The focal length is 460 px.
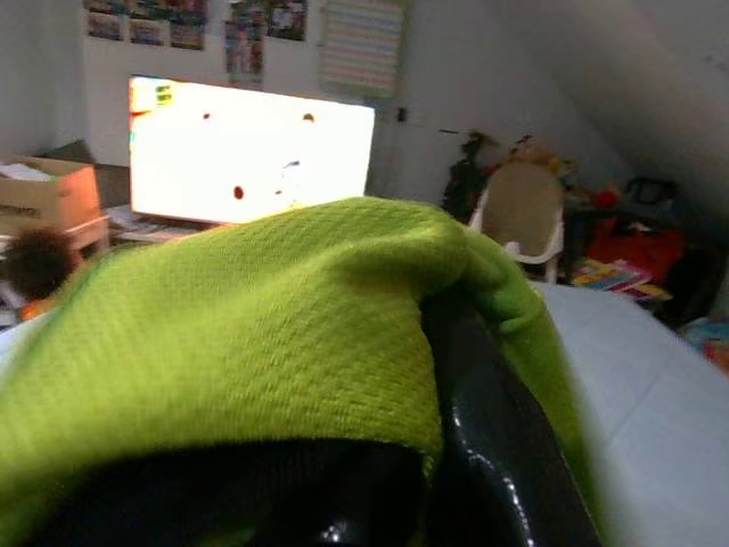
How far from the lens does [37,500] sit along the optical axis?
62mm

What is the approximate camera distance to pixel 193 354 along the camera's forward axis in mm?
58

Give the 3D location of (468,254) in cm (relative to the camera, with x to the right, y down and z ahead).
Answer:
(1.9, -0.3, 8.2)

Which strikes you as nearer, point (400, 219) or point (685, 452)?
point (400, 219)

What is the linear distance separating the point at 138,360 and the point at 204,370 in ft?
0.038

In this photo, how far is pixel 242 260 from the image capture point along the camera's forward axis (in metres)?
0.070

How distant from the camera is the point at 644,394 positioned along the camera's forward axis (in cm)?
47.0

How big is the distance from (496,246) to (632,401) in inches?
17.96

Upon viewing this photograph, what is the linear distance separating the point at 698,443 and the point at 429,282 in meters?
0.460

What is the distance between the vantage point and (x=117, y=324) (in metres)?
0.067

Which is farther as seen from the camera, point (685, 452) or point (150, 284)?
point (685, 452)

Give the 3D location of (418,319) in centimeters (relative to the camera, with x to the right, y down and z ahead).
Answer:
(0.8, 0.7, 6.8)

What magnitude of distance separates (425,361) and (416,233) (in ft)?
0.079

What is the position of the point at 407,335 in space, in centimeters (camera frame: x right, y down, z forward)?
(0.6, 0.9, 6.2)

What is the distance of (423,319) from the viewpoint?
0.072 metres

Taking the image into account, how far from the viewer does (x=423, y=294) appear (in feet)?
0.242

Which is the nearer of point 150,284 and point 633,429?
point 150,284

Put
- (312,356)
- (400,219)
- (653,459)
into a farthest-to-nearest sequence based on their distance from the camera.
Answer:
(653,459)
(400,219)
(312,356)

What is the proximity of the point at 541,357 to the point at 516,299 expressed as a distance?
0.013 m

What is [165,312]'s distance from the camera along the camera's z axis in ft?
0.217

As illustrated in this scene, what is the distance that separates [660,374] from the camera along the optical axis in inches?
20.45

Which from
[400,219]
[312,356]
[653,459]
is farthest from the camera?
[653,459]

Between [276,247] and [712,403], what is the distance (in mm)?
566
